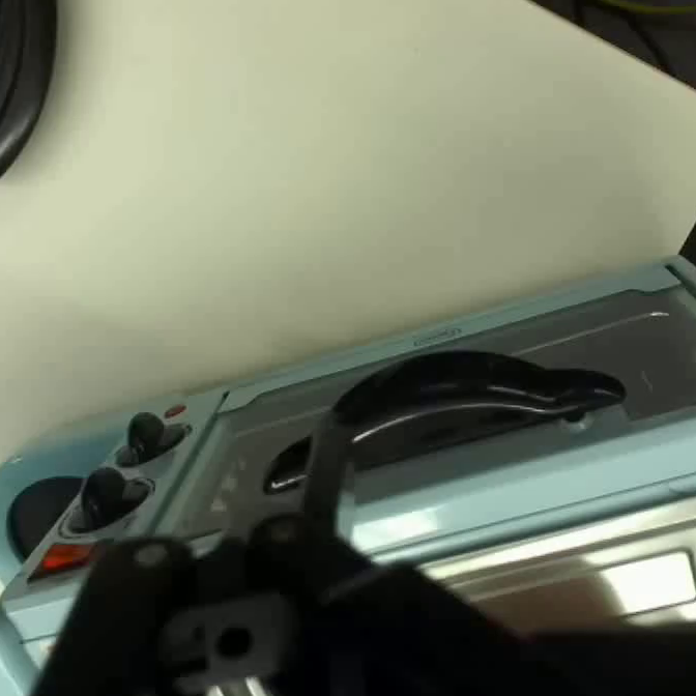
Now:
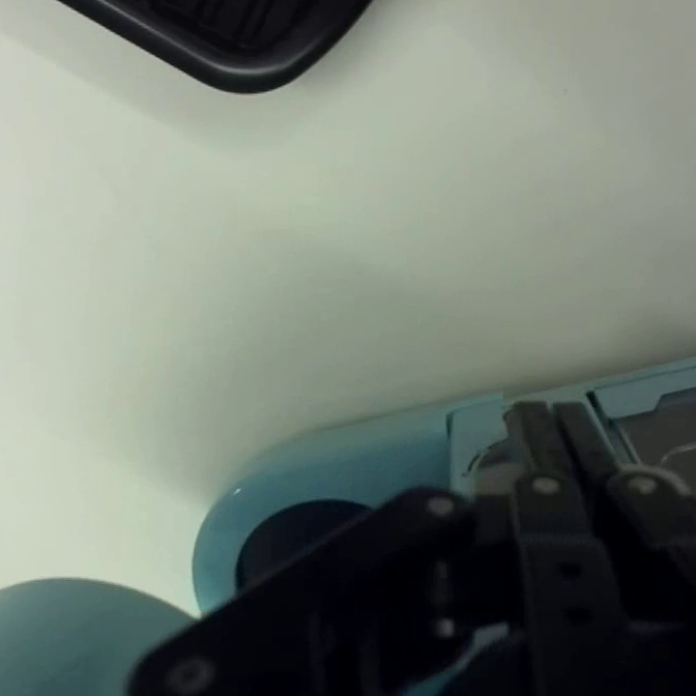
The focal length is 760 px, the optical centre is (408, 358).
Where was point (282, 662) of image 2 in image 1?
on the gripper
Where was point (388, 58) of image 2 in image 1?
[64, 163]
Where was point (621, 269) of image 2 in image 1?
[260, 300]
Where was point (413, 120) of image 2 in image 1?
[90, 205]
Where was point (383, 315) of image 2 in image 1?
[99, 340]
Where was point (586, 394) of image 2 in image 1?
[224, 393]
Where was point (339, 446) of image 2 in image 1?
[66, 438]
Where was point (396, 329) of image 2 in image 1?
[110, 350]
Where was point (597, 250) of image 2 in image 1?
[239, 287]
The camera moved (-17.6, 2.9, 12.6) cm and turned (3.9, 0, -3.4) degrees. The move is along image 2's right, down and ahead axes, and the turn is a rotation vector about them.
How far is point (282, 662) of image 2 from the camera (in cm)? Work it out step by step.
Match in image 1: it moves with the camera, so can't triangulate
Depth ≈ 8.9 cm
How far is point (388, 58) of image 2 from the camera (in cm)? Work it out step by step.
Match in image 1: (64, 163)
Lens distortion: small
With the camera's turn undone = (64, 163) rotated by (-3.9, 0, 3.4) degrees = (80, 198)
Disparity in x = 80 − 388 = -308 px
Pixels from centre = 80 − 408 = -328 px
Depth = (focal length × move right − pixels from centre × move ahead) / disparity = (760 × (-17.6) − (-328) × 12.6) / (-308) = (-13376 − (-4132.8)) / (-308) = -9243.2 / (-308) = 30.0 cm
